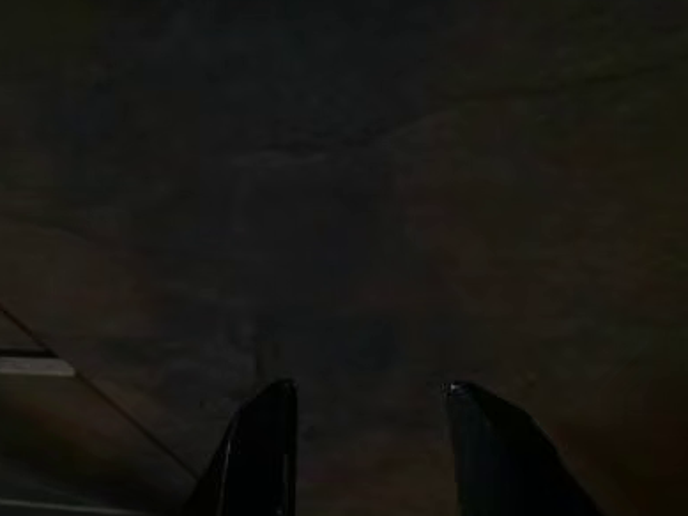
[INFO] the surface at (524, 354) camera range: 18.4 centimeters
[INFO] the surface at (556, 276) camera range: 15.2 centimeters
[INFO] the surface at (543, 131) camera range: 11.5 centimeters
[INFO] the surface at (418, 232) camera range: 14.2 centimeters
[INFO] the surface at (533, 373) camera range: 19.5 centimeters
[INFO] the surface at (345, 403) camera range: 23.2 centimeters
